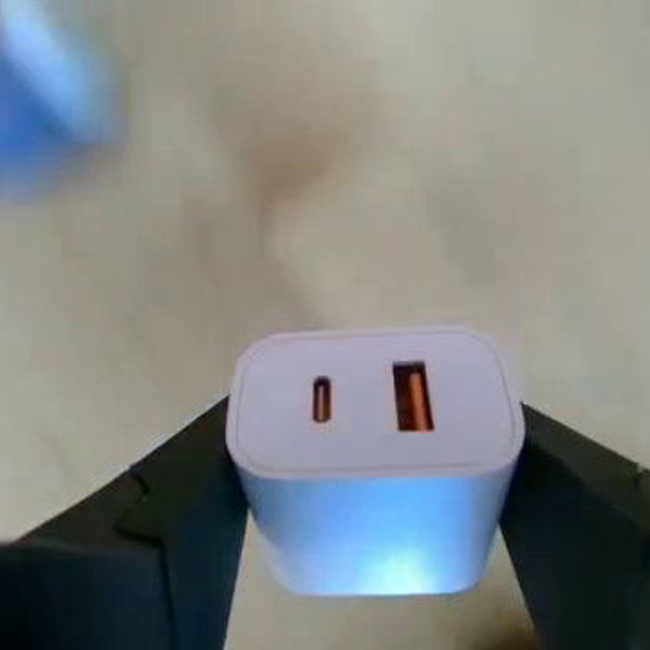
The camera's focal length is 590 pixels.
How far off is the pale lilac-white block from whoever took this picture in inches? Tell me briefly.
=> 3.3 inches or so.
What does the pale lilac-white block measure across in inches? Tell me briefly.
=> Somewhere near 1.5 inches.
